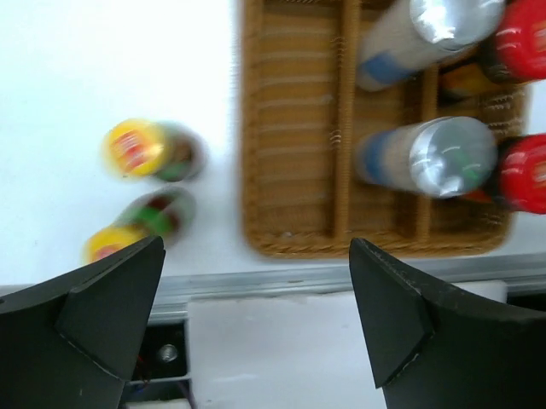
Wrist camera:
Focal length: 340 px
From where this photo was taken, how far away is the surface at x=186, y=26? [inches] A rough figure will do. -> Roughly 14 in from the viewpoint.
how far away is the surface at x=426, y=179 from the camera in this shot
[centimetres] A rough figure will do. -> It's 24 cm away.
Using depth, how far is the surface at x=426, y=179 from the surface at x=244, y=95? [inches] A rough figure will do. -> Close to 7 in.
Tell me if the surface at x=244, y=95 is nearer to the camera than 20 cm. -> No
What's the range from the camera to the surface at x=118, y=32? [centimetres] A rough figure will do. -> 35 cm.
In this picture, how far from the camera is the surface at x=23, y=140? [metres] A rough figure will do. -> 0.35 m or so.
